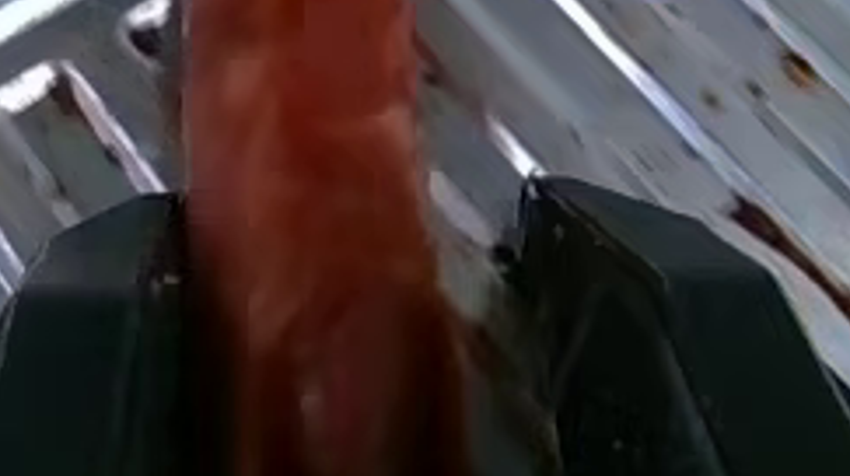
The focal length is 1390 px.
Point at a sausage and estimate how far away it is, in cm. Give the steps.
Location: (299, 82)
Edge pixels: (191, 389), (464, 395)
Size in pixels = √((464 − 191)² + (395 − 389)²) = 273 px
True size ≈ 1.6 cm
Distance = focal length × true size / size in pixels = 1390 × 1.6 / 273 = 8.1 cm
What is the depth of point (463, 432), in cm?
8.4
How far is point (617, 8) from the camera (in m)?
0.122
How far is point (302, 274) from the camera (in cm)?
8.2
